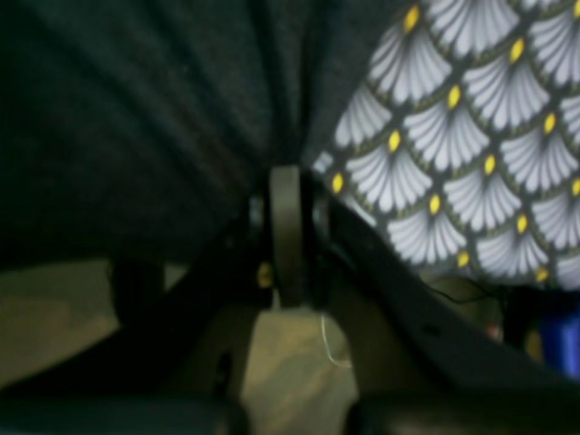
The distance between the lens and pixel 349,267 is 76 mm.
The distance from the camera to pixel 386,197 is 122 mm.
Pixel 573,285 sits deeper in the scene than pixel 67,175, by 30 mm.
Pixel 533,118 appears at a camera distance of 118 mm.
The distance between the lens and pixel 363,195 is 122 mm.
